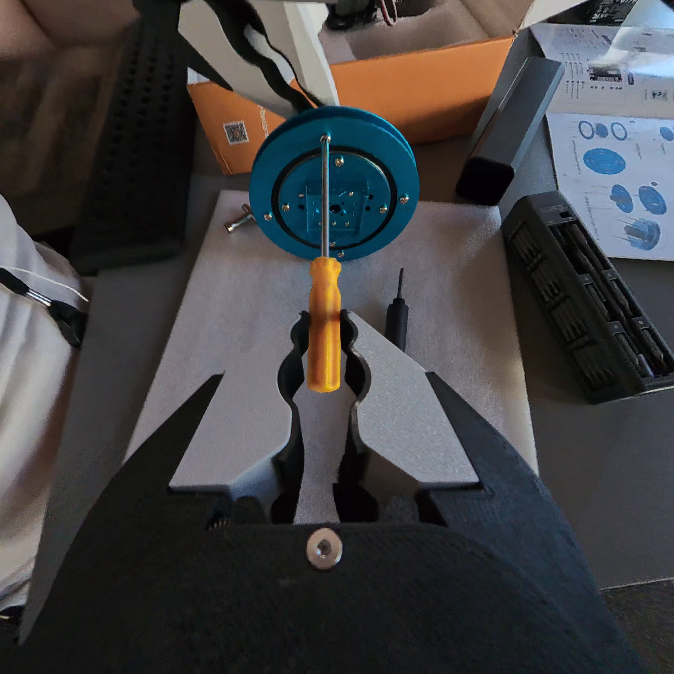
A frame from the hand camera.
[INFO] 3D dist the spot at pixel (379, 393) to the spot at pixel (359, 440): 0.018 metres.
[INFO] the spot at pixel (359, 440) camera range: 0.073 metres.
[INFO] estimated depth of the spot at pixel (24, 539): 0.223 metres.
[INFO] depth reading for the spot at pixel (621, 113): 0.352 metres.
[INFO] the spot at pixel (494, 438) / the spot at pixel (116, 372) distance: 0.267 metres.
